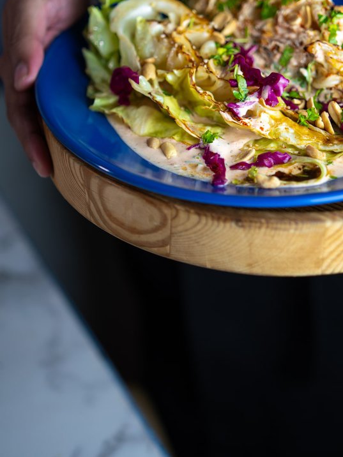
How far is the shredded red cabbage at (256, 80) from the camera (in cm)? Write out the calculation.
Edge pixels: (242, 47), (242, 116)
Real size ≈ 4.3 cm
Size in pixels = 116 - 47 = 69 px
Focal length ≈ 1060 px
Depth = focal length × real size / size in pixels = 1060 × 4.3 / 69 = 66.1 cm
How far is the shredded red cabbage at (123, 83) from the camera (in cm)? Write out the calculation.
Edge pixels: (124, 66), (124, 105)
Real size ≈ 2.4 cm
Size in pixels = 105 - 66 = 39 px
Depth = focal length × real size / size in pixels = 1060 × 2.4 / 39 = 65.2 cm
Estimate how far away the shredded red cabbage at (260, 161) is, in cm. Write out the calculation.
Edge pixels: (232, 169), (288, 153)
Real size ≈ 3.4 cm
Size in pixels = √((288 - 232)² + (169 - 153)²) = 58 px
Depth = focal length × real size / size in pixels = 1060 × 3.4 / 58 = 62.1 cm
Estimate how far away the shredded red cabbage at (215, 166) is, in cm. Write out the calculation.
Edge pixels: (208, 145), (222, 185)
Real size ≈ 2.4 cm
Size in pixels = √((222 - 208)² + (185 - 145)²) = 42 px
Depth = focal length × real size / size in pixels = 1060 × 2.4 / 42 = 60.6 cm
